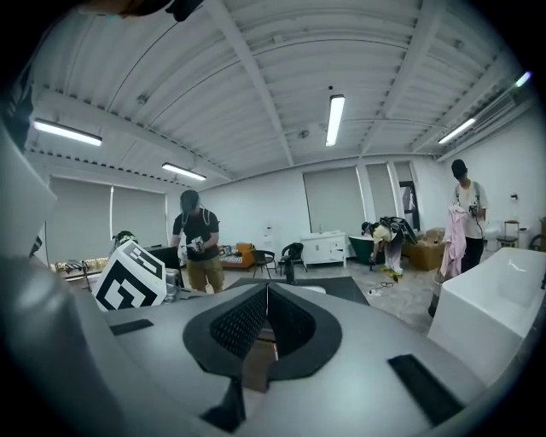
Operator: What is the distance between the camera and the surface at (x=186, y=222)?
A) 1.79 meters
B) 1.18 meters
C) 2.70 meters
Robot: B
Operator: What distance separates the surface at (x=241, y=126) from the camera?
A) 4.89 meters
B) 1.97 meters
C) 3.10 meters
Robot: B
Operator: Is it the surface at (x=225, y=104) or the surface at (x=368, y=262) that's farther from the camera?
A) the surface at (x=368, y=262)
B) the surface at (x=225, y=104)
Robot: A
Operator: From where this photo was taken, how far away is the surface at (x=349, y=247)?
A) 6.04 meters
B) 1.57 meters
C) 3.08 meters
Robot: C
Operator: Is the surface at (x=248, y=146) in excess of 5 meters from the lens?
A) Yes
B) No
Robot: B
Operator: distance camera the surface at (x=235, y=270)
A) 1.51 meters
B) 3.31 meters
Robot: B
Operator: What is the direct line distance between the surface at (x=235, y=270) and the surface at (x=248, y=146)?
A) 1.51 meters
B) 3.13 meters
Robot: B
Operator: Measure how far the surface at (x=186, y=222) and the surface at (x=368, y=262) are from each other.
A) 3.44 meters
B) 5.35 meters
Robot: A
